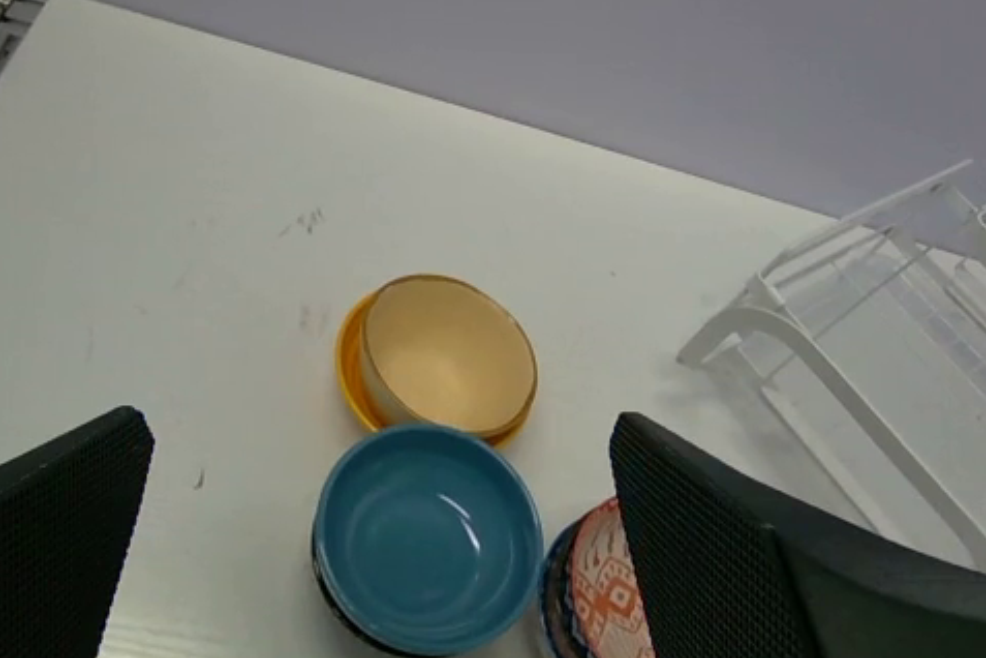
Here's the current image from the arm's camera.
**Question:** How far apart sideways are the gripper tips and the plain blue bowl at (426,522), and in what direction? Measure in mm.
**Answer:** 14mm right

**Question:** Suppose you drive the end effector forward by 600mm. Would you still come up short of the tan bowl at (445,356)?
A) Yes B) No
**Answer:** B

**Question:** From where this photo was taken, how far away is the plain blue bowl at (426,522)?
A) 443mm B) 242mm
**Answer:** A

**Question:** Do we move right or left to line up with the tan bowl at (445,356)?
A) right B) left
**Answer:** A

